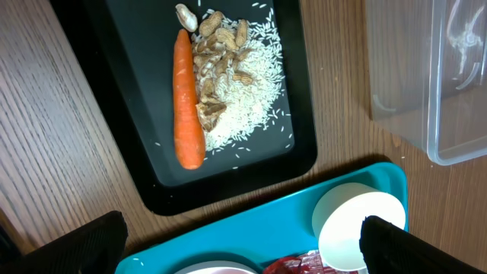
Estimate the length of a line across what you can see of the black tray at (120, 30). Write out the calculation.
True span ≈ 19.3 cm
Edges: (101, 108), (308, 83)
Span in the image = √((308 − 101)² + (108 − 83)²) = 209 px
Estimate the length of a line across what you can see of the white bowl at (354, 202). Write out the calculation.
True span ≈ 10.8 cm
Edges: (321, 255), (382, 192)
Span in the image = √((382 − 321)² + (255 − 192)²) = 88 px
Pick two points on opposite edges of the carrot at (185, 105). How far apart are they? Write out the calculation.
True span ≈ 13.2 cm
Edges: (178, 32), (192, 169)
Span in the image = √((192 − 178)² + (169 − 32)²) = 138 px
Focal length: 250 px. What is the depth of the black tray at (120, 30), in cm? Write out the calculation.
Depth = focal length × true span / span in the image = 250 × 19.3 / 209 = 23.1 cm
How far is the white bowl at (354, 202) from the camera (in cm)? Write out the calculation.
Depth = focal length × true span / span in the image = 250 × 10.8 / 88 = 30.7 cm
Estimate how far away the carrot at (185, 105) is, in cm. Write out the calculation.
Depth = focal length × true span / span in the image = 250 × 13.2 / 138 = 23.9 cm
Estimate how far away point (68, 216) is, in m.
0.278
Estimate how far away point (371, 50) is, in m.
0.274
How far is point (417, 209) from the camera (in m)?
0.392
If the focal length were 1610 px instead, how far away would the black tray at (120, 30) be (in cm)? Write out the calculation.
Depth = focal length × true span / span in the image = 1610 × 19.3 / 209 = 148.7 cm
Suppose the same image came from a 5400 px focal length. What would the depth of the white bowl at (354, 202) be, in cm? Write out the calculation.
Depth = focal length × true span / span in the image = 5400 × 10.8 / 88 = 662.7 cm
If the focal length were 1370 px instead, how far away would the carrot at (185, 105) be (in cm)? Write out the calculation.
Depth = focal length × true span / span in the image = 1370 × 13.2 / 138 = 131.0 cm
